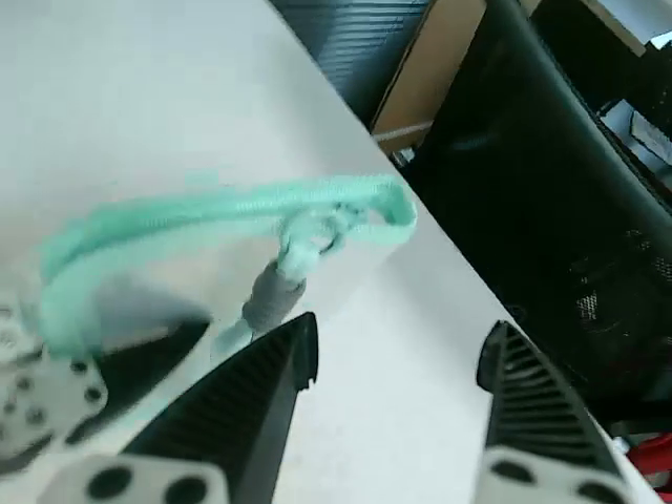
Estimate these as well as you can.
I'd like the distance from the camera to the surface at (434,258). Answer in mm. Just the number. 471
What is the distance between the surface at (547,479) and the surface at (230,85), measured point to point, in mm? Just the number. 463
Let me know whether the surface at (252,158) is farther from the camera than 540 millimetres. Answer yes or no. no
